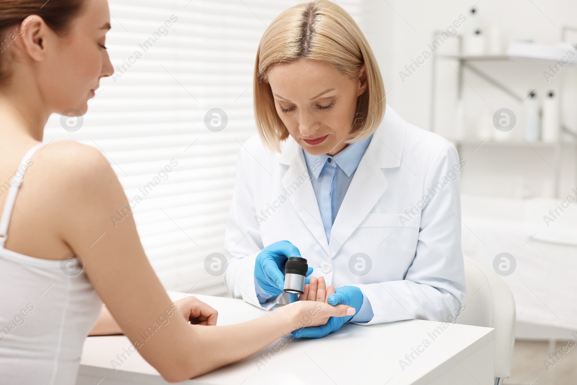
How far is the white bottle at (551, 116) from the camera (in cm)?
290.2
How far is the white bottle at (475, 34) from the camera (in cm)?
314.3
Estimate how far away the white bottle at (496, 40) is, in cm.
309.2
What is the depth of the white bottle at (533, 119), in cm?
296.1
